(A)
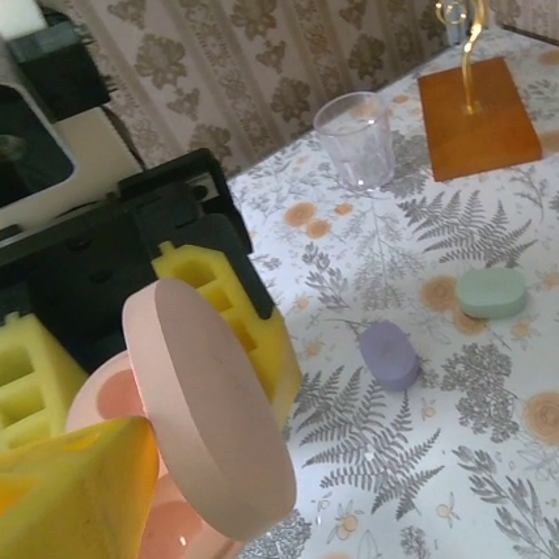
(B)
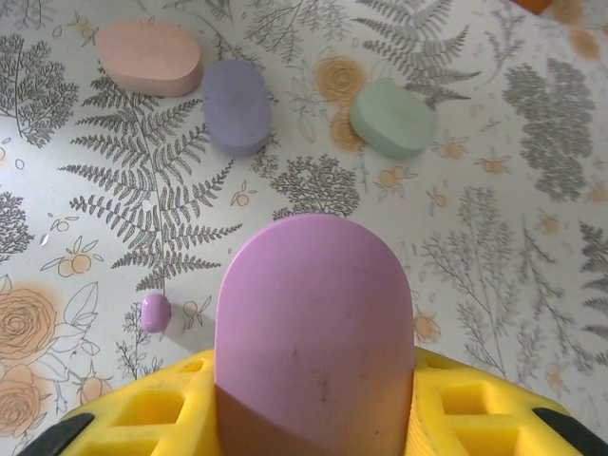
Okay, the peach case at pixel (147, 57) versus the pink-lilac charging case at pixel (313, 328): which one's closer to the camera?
pink-lilac charging case

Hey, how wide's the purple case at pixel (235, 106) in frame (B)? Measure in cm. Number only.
4.0

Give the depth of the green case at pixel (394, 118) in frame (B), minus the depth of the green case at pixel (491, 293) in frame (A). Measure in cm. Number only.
-18.7

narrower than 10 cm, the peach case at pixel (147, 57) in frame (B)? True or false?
True

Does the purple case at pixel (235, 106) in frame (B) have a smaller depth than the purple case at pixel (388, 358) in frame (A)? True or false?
True

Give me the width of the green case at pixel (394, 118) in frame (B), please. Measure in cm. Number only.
5.7

